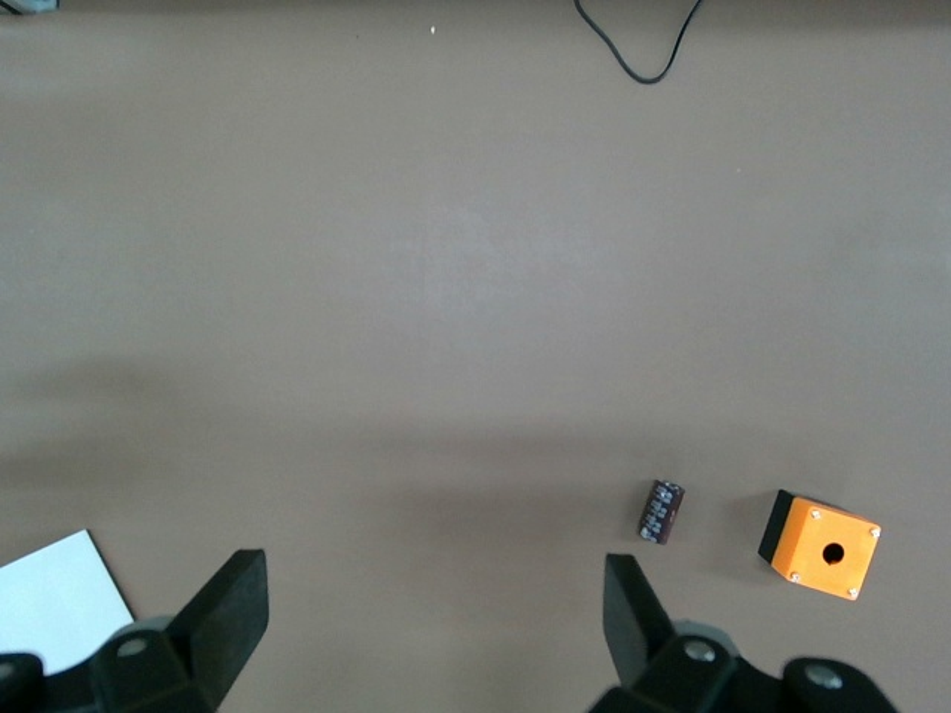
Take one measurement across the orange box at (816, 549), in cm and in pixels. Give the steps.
True size ≈ 8.4 cm
Edge pixels: (804, 586), (831, 506)
Apparent size = sqrt((831 - 804)^2 + (586 - 506)^2) = 84 px
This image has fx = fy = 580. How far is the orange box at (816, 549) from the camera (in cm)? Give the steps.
Depth = focal length * true size / apparent size = 580 * 8.4 / 84 = 58.0 cm
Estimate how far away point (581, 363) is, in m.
0.615
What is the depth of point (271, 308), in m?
0.622
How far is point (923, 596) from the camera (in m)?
0.617
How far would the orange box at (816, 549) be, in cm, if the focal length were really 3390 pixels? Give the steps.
Depth = focal length * true size / apparent size = 3390 * 8.4 / 84 = 339.0 cm
